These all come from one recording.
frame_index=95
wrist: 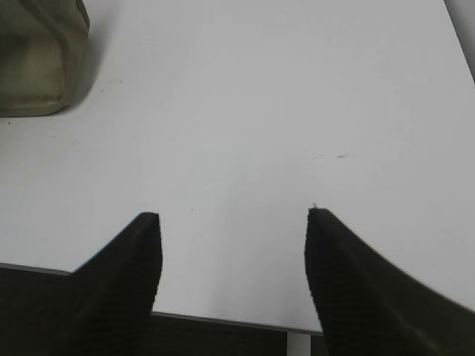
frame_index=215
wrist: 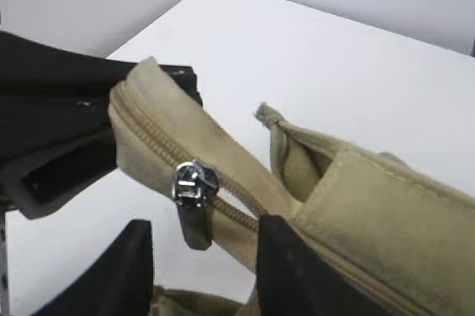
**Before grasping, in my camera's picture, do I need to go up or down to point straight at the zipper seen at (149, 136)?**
Up.

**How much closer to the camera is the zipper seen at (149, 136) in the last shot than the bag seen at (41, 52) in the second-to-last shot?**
24.6 cm.

